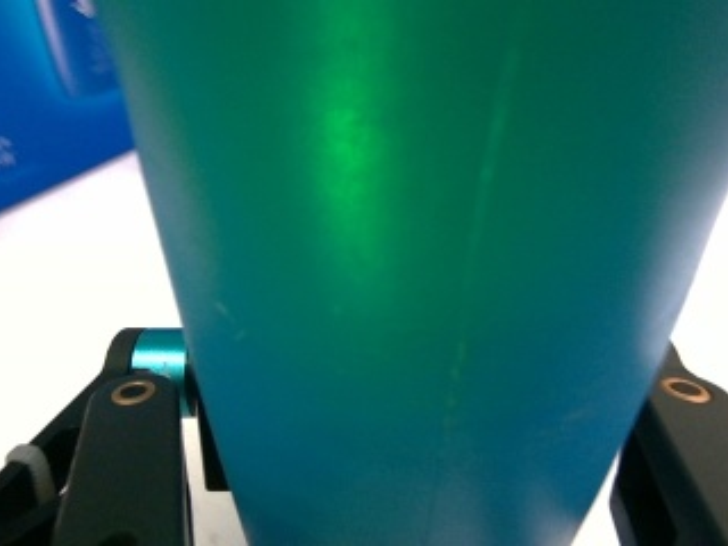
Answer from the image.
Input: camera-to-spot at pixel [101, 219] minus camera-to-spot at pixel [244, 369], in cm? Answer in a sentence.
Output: How much farther the spot at pixel [101, 219] is than the spot at pixel [244, 369] from the camera: 21.6 cm.
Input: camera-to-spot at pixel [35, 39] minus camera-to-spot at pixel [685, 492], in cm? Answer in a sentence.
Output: How much farther the spot at pixel [35, 39] is than the spot at pixel [685, 492] from the camera: 19.3 cm.
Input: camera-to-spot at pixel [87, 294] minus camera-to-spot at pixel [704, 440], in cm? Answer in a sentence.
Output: How much farther the spot at pixel [87, 294] is than the spot at pixel [704, 440] from the camera: 15.8 cm.
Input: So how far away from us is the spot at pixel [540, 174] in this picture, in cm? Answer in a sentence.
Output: From the lens, the spot at pixel [540, 174] is about 3.9 cm away.
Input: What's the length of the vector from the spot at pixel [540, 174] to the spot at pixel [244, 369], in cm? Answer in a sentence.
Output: distance from the spot at pixel [540, 174] to the spot at pixel [244, 369] is roughly 3.5 cm
